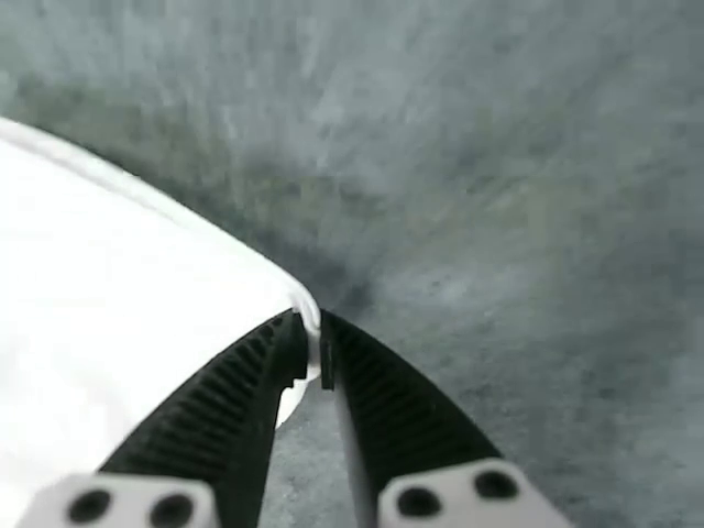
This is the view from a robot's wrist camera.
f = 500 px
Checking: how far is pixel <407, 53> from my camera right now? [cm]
13 cm

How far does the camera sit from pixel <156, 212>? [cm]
14 cm

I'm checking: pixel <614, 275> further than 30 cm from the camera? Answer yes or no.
no

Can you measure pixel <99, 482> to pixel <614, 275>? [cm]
14 cm

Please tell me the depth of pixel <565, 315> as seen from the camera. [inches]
6 in

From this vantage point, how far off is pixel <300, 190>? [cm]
14 cm

